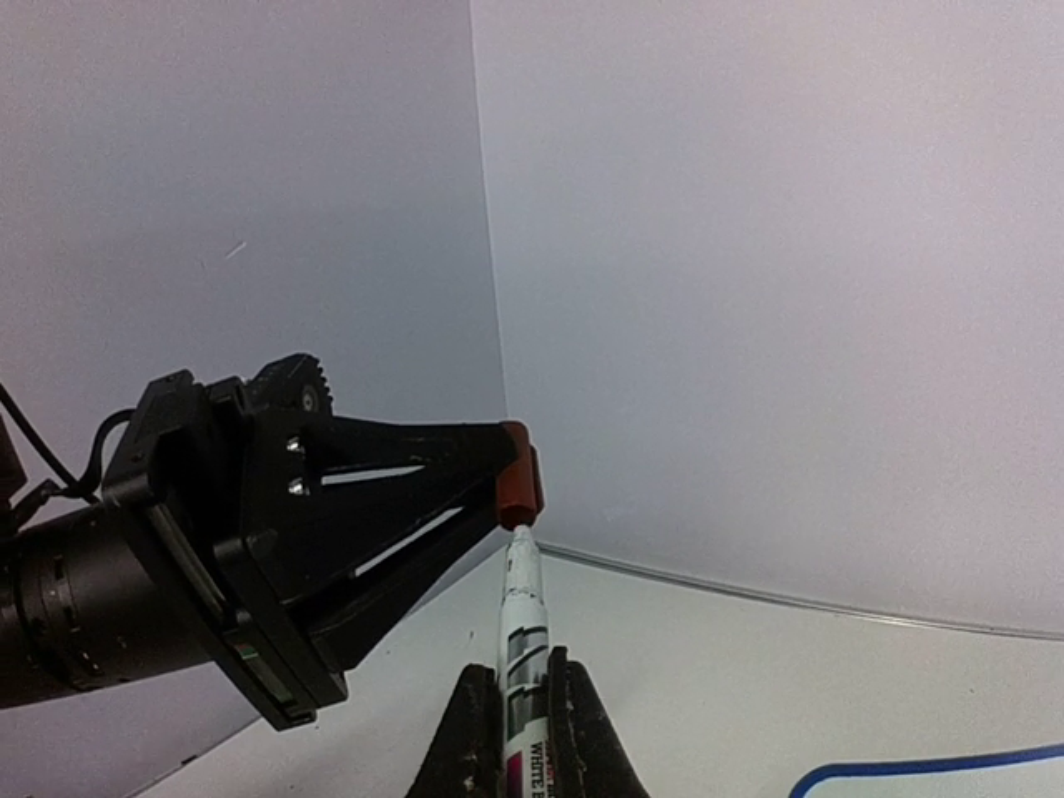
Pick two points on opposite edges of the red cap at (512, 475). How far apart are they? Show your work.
Physical size ≈ 1.2 cm
Opposite edges: (497, 475), (539, 475)
Size in pixels = 539 − 497 = 42 px
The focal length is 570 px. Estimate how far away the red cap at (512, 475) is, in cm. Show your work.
Depth = focal length × physical size ÷ size in pixels = 570 × 1.2 ÷ 42 = 16.3 cm
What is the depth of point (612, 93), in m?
0.61
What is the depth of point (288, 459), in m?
0.15
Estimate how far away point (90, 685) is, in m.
0.13
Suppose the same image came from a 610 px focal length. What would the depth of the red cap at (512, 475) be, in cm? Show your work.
Depth = focal length × physical size ÷ size in pixels = 610 × 1.2 ÷ 42 = 17.4 cm
